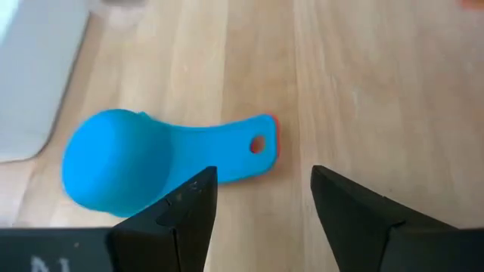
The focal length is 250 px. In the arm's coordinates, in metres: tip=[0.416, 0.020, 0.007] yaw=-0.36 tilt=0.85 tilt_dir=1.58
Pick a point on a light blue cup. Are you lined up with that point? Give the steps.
Light blue cup: at (133, 155)
Where the gripper would land if it went straight down: (276, 188)
Offset right in the picture ~ -0.071 m
Offset up in the picture ~ 0.017 m
Picture right, in the arm's axes = (cos(yaw), sin(yaw)) = (cos(-0.36), sin(-0.36)) = (0.936, -0.352)
Picture up, in the arm's axes = (-sin(yaw), cos(yaw)) = (0.352, 0.936)
Move = offset right * picture right + offset up * picture up = -0.071 * (0.936, -0.352) + 0.017 * (0.352, 0.936) = (-0.060, 0.041) m
New position = tip + move = (0.416, 0.020) + (-0.060, 0.041) = (0.356, 0.061) m
Length of the move = sqrt((-0.060)**2 + 0.041**2) = 0.073 m
Lined up (within 0.02 m)? 0.073 >= 0.02, so no
